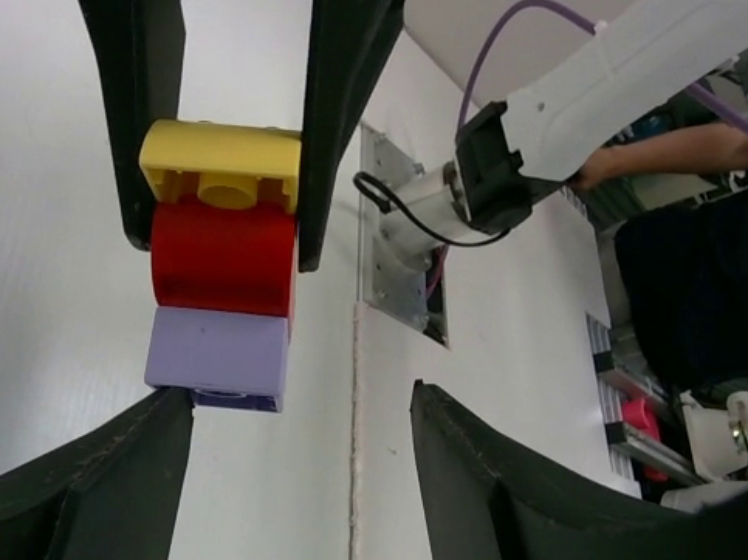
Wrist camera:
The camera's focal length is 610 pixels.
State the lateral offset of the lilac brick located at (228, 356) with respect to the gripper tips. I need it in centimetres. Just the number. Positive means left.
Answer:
+1.6
